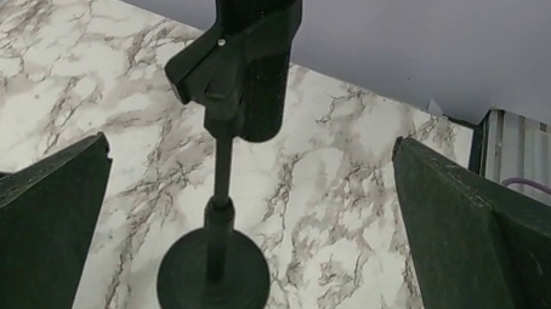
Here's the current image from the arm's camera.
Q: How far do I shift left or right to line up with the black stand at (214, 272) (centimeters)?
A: 4.6 cm to the left
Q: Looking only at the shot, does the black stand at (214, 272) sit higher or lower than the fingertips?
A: lower
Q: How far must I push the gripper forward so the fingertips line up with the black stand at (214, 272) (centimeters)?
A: around 7.1 cm
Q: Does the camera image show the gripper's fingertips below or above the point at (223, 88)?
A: below
